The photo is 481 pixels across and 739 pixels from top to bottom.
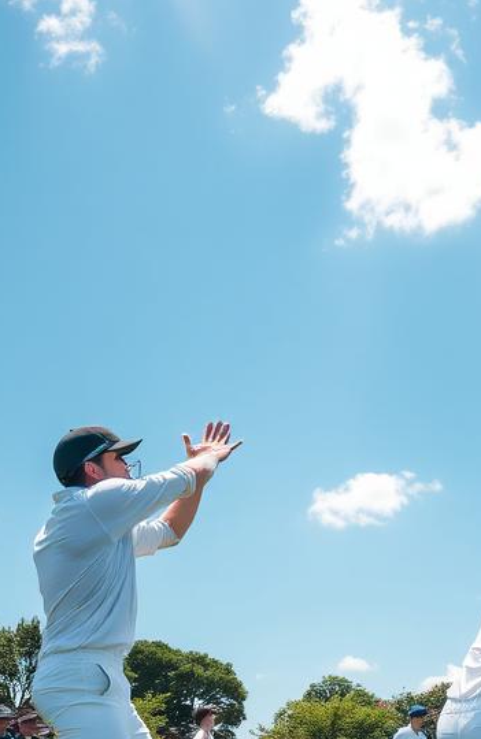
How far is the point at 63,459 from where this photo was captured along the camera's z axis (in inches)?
232

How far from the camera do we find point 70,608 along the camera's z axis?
17.9 ft

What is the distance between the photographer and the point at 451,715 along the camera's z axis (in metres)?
4.73

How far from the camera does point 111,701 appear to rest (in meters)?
5.30

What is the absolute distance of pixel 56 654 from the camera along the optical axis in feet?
17.7

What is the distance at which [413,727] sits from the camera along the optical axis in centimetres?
1798

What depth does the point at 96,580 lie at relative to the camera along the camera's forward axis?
5476 millimetres

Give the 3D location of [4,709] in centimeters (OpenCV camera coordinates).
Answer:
(-317, 459, 1382)

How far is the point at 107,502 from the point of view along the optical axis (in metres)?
5.36

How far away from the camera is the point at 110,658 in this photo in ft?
17.8
